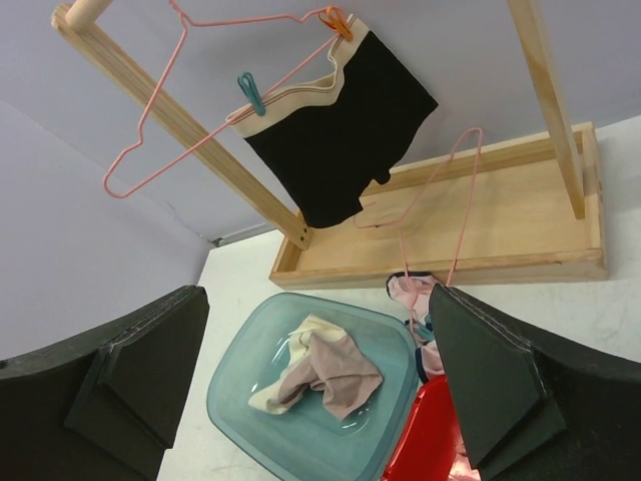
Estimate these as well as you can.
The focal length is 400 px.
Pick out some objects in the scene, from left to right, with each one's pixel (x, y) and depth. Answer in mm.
1. teal clothespin: [245, 81]; 510 mm
2. blue plastic basin: [305, 443]; 607 mm
3. beige cloth: [324, 357]; 607 mm
4. black cloth: [325, 156]; 594 mm
5. pink wire hanger: [333, 17]; 534 mm
6. orange clothespin: [334, 17]; 534 mm
7. wooden drying rack: [537, 212]; 587 mm

